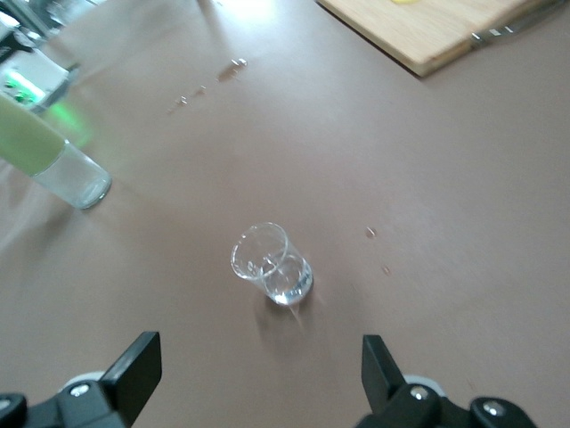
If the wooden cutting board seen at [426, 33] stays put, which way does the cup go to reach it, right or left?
Right.
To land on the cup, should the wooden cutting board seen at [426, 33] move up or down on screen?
Down.
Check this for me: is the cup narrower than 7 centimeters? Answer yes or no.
Yes.
